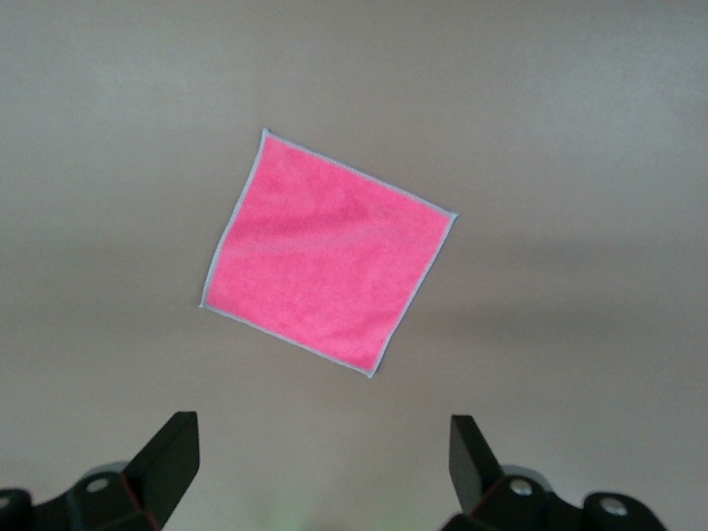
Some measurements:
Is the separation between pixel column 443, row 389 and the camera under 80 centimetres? Yes
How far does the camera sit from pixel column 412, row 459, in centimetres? 59.5 centimetres
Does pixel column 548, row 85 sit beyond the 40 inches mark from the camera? No
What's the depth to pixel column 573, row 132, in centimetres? 47.5 centimetres
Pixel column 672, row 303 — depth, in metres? 0.527 metres
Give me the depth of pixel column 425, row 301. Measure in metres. 0.532 metres
